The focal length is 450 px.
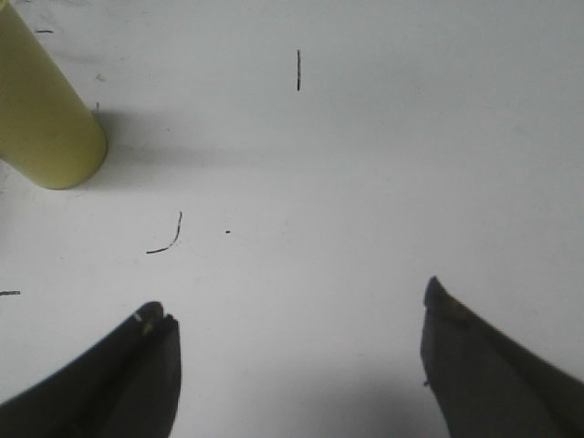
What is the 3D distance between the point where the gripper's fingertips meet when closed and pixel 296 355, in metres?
0.186

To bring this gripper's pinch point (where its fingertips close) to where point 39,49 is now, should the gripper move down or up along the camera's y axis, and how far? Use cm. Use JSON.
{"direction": "up", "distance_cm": 11.7}

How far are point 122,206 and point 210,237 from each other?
6.8 cm

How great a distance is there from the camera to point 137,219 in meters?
0.321

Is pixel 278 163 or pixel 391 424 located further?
pixel 278 163

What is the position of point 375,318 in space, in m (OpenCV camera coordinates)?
(0.058, 0.074, 0.301)

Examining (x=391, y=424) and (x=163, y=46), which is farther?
(x=163, y=46)

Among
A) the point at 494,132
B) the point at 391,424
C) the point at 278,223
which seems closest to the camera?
the point at 391,424

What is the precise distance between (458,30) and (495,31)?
32mm

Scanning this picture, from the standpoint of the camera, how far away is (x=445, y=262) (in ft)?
1.032

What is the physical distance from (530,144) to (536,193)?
0.041 m

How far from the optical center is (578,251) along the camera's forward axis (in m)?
0.320

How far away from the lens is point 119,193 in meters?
0.327

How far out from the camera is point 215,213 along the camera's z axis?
324 mm

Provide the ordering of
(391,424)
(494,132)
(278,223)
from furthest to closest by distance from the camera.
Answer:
1. (494,132)
2. (278,223)
3. (391,424)

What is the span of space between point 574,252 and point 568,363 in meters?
0.077

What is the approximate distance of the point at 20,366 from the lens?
0.285m

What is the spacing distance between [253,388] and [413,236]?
0.491 feet

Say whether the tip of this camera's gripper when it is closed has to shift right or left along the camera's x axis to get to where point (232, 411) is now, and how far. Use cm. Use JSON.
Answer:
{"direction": "left", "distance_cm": 3.8}

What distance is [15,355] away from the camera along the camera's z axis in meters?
0.288

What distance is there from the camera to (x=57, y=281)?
0.998 ft

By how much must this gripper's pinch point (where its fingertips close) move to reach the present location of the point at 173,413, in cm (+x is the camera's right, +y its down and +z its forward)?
(-3.3, 2.1, 0.1)

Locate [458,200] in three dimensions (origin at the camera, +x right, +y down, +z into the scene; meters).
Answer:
(0.124, -0.006, 0.331)

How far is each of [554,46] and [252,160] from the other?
0.899 ft

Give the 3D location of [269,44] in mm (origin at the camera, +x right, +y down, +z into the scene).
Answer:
(-16, -137, 376)

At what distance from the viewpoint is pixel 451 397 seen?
0.323 ft
